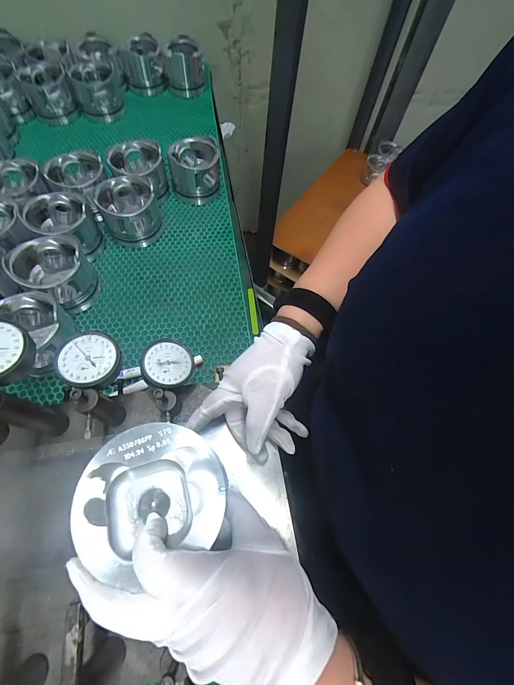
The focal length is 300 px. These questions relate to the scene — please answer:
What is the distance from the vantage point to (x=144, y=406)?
33.8cm

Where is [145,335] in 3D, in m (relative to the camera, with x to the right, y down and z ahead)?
(-0.191, -0.012, 0.516)

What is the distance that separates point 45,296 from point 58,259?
11.8cm

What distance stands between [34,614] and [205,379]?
30.6 cm

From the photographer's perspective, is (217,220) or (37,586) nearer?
(37,586)

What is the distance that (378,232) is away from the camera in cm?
29.1

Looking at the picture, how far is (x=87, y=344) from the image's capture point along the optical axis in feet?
0.927

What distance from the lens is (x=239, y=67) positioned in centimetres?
138.4

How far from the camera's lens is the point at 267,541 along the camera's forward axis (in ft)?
0.711

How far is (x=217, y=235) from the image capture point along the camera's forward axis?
2.086 ft

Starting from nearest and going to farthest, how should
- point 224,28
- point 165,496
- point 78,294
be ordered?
point 165,496, point 78,294, point 224,28

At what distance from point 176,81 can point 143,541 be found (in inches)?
46.36

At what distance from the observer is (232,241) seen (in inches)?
24.80

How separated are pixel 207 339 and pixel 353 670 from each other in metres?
0.418

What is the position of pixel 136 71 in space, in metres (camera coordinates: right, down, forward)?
(-0.332, -0.748, 0.827)

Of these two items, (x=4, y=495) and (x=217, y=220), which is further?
(x=217, y=220)

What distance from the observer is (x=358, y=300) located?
243 millimetres

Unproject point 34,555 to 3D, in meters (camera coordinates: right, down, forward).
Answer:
(-0.200, 0.192, 0.269)

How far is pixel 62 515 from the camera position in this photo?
0.934 feet

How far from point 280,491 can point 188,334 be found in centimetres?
30.7

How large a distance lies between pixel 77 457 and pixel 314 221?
110.8 centimetres

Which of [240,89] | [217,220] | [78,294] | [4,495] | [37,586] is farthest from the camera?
[240,89]

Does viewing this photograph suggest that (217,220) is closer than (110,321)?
No
